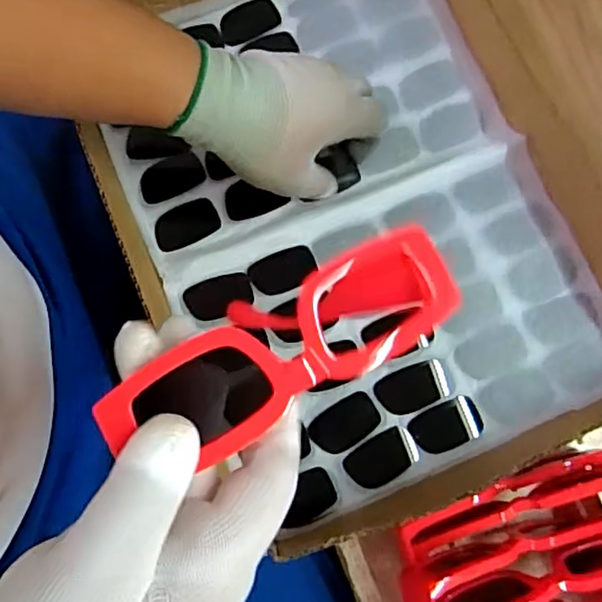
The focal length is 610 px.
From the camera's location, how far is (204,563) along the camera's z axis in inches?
7.76

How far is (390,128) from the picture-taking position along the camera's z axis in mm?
486

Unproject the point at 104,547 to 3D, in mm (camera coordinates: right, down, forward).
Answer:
(-62, 77, 186)

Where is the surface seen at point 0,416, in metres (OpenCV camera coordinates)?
(-0.168, 0.065, 0.325)

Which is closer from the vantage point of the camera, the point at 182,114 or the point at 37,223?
the point at 182,114

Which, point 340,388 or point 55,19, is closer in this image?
point 55,19

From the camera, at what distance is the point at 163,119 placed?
350 millimetres

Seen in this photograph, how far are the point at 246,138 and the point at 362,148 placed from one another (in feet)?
0.341

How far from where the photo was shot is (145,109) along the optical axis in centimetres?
34.4

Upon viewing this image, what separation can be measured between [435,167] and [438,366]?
0.152 m

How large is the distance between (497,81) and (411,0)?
0.095m

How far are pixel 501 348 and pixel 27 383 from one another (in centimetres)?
32.3

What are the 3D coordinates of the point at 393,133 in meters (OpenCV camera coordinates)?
(0.070, -0.132, 0.486)

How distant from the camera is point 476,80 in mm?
491

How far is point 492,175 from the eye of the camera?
0.479 m

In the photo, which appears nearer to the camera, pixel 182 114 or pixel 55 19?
pixel 55 19

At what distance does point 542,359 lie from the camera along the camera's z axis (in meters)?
0.459

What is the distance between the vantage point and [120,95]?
336 millimetres

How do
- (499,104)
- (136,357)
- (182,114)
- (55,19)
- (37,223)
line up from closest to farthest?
(136,357) → (55,19) → (182,114) → (37,223) → (499,104)

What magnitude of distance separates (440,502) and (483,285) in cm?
16.0

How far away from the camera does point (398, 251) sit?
0.252m

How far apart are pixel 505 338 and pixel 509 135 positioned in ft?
0.513

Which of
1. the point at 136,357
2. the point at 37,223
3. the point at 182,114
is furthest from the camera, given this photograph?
the point at 37,223
